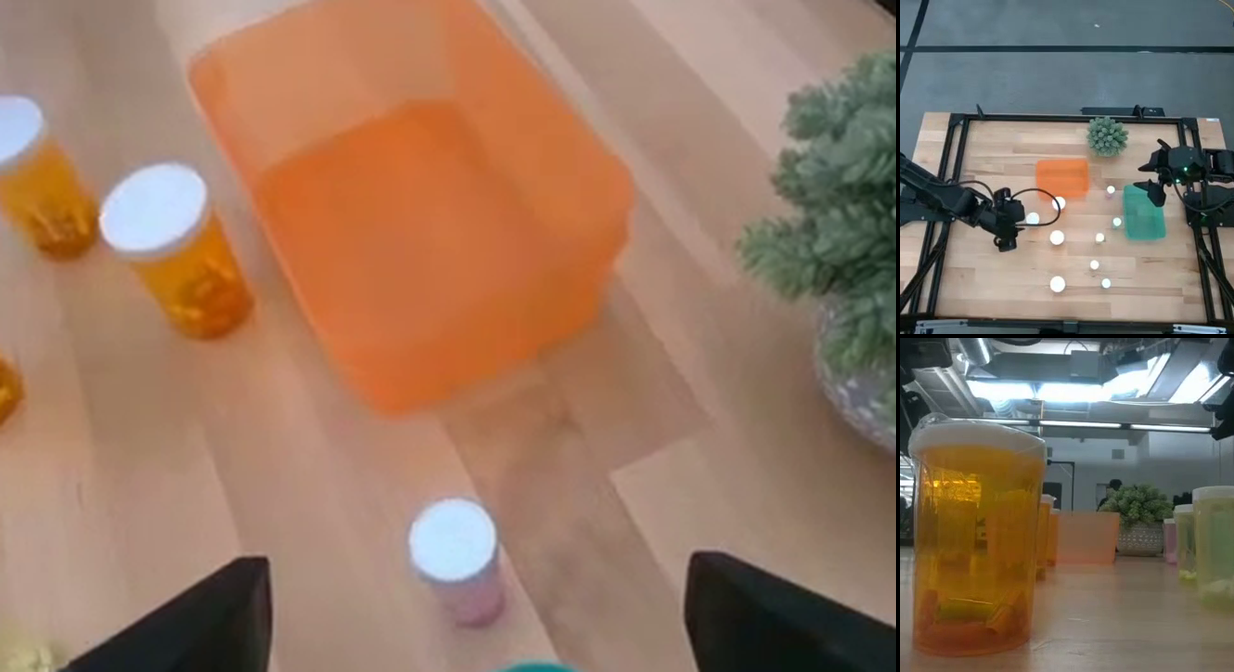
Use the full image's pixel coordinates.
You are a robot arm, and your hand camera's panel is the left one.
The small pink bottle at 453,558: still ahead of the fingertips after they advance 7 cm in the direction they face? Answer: Yes.
